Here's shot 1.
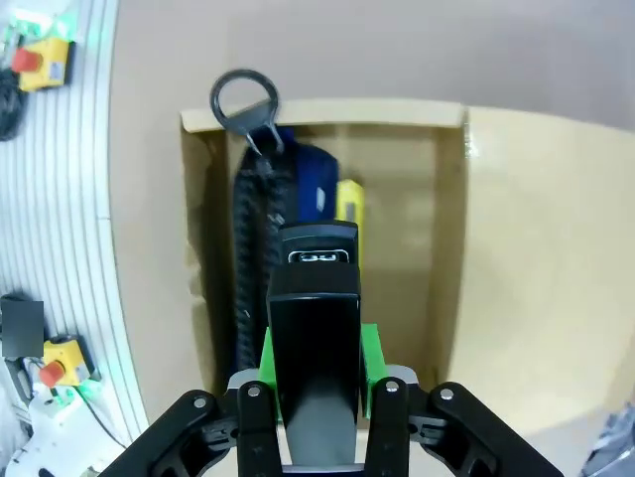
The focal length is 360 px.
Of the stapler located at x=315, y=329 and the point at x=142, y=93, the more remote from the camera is the point at x=142, y=93.
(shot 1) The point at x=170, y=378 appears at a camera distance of 0.362 meters.
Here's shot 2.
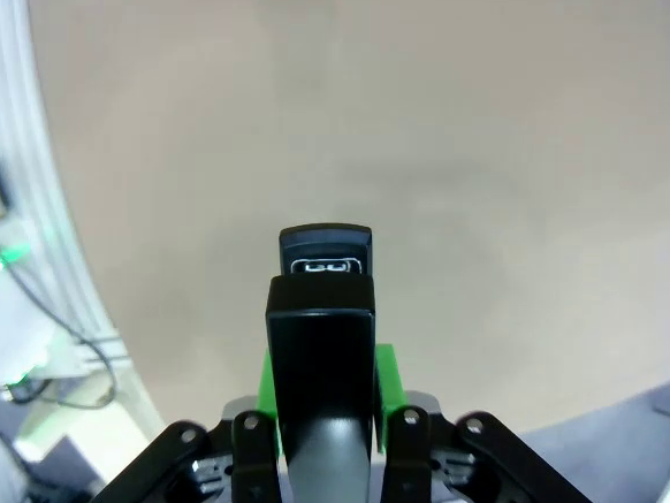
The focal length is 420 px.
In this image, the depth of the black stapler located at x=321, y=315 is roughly 0.107 meters.
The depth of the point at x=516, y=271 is 0.314 meters.
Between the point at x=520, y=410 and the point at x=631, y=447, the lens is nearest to the point at x=520, y=410.
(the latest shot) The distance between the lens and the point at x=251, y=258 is 0.313 meters.
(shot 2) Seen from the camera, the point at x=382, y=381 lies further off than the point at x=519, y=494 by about 0.047 meters.
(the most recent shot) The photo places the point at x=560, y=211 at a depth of 0.295 meters.
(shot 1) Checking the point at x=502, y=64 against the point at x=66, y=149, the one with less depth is the point at x=502, y=64.
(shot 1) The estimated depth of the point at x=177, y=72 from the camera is 0.288 meters.
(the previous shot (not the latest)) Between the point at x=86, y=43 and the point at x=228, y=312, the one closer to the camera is the point at x=228, y=312.
